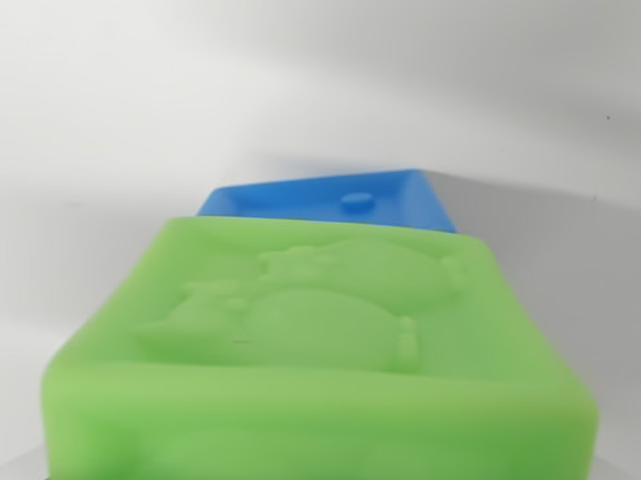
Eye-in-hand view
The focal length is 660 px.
the spot at [306, 325] depth from viewpoint (centimeters) = 8.0
nearer to lens (the spot at [351, 341] / the spot at [599, 82]) = spot at [351, 341]
estimated 3D distance, the spot at [34, 190] to the spot at [236, 106] (centimeters) = 5.7
the spot at [20, 409] camera range (centimeters) = 19.0
est. distance the spot at [306, 325] to the spot at [599, 82] (centimeters) = 11.4
depth of the spot at [573, 77] (centimeters) = 15.7
